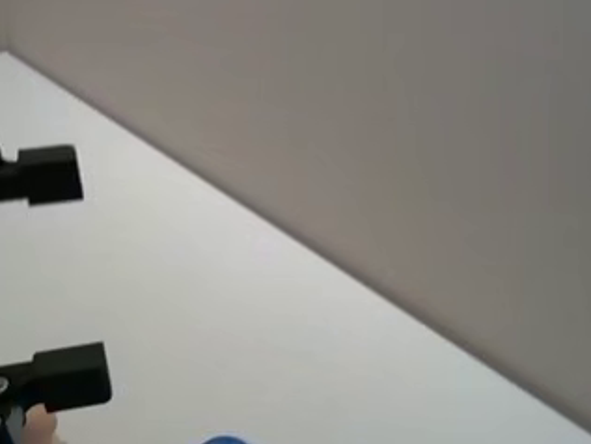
Depth of the spot at pixel [396, 90] from the viewer?
Options: 539 mm | 308 mm
539 mm
the depth at the spot at pixel [21, 135]?
Options: 3091 mm | 1530 mm | 757 mm
757 mm
Quick one: the spot at pixel [247, 267] or the spot at pixel [526, 55], which is farther out from the camera?
Options: the spot at pixel [247, 267] | the spot at pixel [526, 55]
the spot at pixel [247, 267]
What's the distance from my viewpoint to the spot at pixel [310, 206]?
Options: 640 mm | 1074 mm | 381 mm | 227 mm
640 mm
